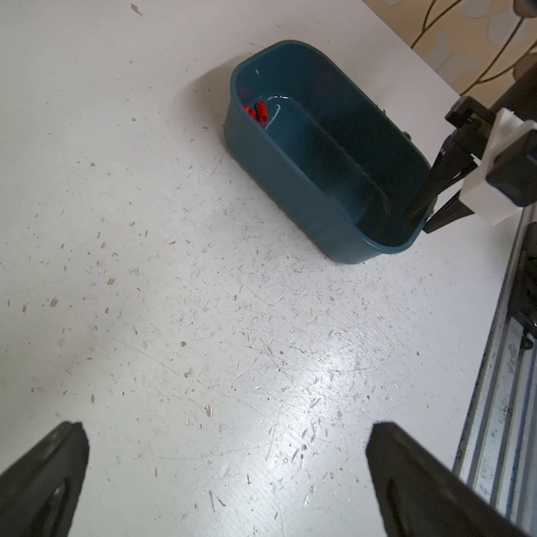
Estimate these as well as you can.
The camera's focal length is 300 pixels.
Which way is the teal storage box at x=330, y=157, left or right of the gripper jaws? Right
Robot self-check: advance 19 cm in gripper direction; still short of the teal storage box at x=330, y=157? Yes
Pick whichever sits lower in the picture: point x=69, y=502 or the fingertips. Point x=69, y=502
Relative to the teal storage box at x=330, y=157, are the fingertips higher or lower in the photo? Lower
